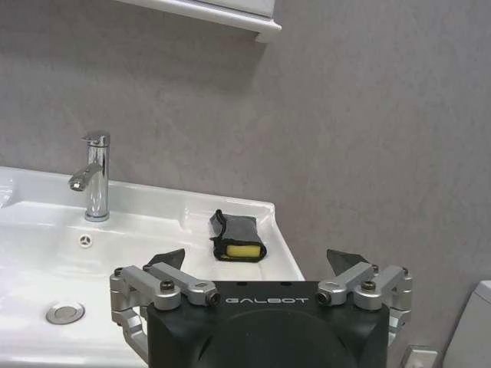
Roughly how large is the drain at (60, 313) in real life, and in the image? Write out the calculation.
Real size: about 6.2 cm
Edge pixels: (47, 313), (84, 313)
Size in the image = 84 - 47 = 37 px
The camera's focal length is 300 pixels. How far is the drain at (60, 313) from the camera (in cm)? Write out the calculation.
Depth = focal length * real size / size in the image = 300 * 6.2 / 37 = 50.3 cm
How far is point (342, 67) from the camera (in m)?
0.67
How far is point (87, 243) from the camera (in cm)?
58.5
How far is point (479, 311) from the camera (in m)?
0.84
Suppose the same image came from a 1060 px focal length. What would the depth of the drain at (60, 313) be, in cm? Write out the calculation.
Depth = focal length * real size / size in the image = 1060 * 6.2 / 37 = 177.6 cm
